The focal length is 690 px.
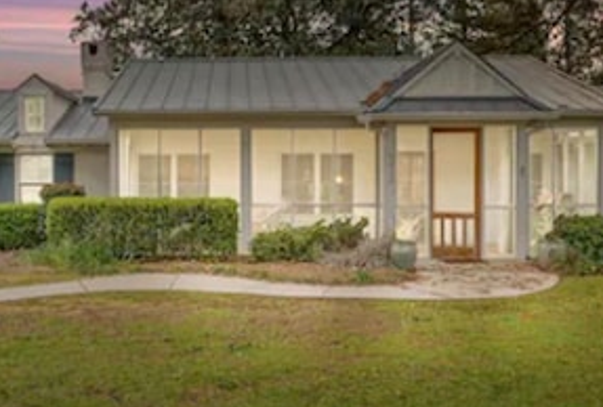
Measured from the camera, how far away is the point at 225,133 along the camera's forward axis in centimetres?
1576

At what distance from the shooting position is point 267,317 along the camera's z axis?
28.6 ft

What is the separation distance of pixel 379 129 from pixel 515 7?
10.2 meters

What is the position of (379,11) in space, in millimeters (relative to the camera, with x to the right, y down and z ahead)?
(2917, -7566, 28109)

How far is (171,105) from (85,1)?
15337mm

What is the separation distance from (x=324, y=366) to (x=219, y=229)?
7.14 meters

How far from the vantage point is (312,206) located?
608 inches

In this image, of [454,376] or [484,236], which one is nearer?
[454,376]

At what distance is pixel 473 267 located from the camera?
43.9 ft

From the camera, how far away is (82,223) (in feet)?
43.2

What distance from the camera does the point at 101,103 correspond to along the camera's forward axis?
14735 mm

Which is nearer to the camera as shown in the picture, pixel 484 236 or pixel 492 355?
pixel 492 355

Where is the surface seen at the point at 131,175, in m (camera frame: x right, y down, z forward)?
(-3.90, -0.65, 15.35)

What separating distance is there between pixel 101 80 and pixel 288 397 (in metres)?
16.0

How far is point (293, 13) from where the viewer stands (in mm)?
27177

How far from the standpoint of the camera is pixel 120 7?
27548mm

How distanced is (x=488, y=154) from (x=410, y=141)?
1641 mm

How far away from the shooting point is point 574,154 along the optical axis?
53.4 feet

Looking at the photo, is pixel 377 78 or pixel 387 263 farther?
pixel 377 78

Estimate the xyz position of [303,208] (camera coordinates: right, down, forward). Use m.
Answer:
(-0.01, 0.12, 15.44)

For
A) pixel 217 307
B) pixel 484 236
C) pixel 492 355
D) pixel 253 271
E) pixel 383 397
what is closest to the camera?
pixel 383 397

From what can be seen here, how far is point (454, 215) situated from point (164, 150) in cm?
646

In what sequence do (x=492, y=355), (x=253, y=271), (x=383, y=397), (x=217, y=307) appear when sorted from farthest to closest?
(x=253, y=271)
(x=217, y=307)
(x=492, y=355)
(x=383, y=397)
